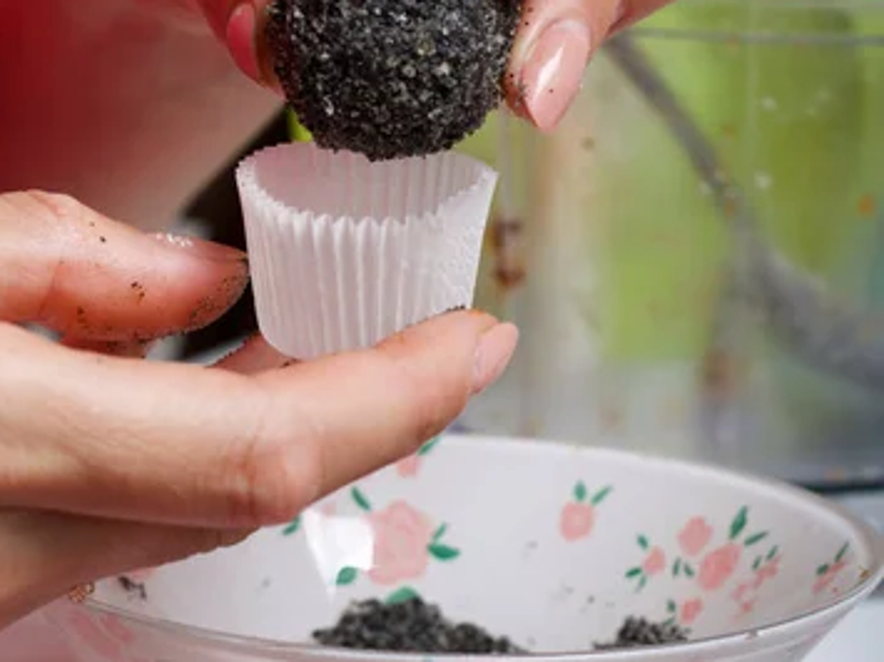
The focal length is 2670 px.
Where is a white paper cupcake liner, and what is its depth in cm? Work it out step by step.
Position in the image: (359, 242)
Opposite edges: (252, 265), (486, 217)
Size in pixels = √((486 - 252)² + (265 - 217)²) = 239 px
Real size ≈ 4.0 cm
Depth = focal length × real size / size in pixels = 2670 × 4.0 / 239 = 44.7 cm
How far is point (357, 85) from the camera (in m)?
0.418
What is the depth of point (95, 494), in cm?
36.9
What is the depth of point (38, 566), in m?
0.384
